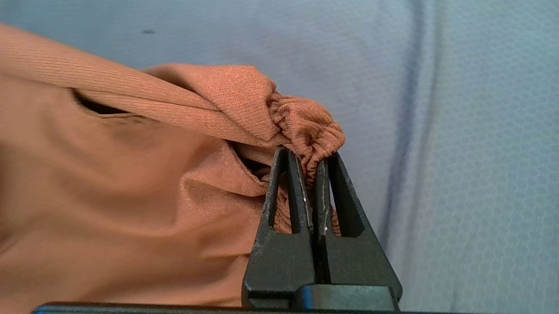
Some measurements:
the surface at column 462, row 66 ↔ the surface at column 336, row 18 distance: 13.8 cm
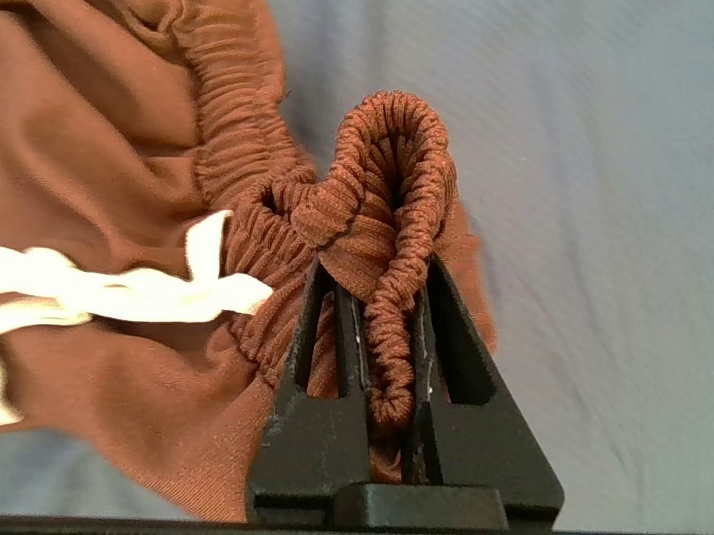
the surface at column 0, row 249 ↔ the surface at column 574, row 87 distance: 30.5 cm
